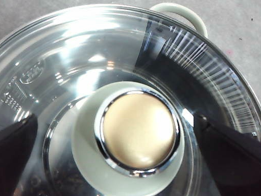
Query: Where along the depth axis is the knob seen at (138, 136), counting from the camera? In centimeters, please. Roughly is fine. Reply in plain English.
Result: It's roughly 12 cm from the lens.
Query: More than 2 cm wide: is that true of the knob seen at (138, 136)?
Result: Yes
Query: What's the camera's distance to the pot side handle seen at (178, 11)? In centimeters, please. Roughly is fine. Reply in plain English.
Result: It's roughly 25 cm from the lens.
